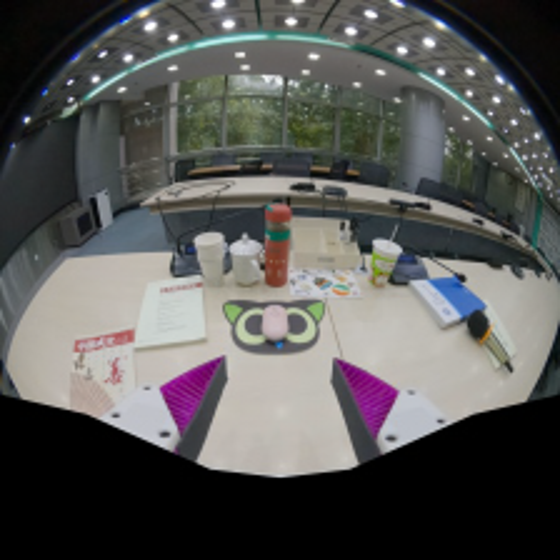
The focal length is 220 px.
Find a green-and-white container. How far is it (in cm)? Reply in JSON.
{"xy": [386, 253], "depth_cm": 54.7}
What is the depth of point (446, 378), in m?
0.347
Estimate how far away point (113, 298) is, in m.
0.530
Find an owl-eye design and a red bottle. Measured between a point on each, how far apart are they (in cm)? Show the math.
Owl-eye design: at (246, 318), depth: about 50.6 cm
Red bottle: at (278, 216), depth: about 50.8 cm
Difference across the image: about 25.5 cm
Depth difference = 50.8 - 50.6 = 0.2 cm
Distance = sqrt(difference across the image^2 + depth difference^2) = sqrt(25.5^2 + 0.2^2) = 25.5 cm
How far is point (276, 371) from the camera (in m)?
0.396
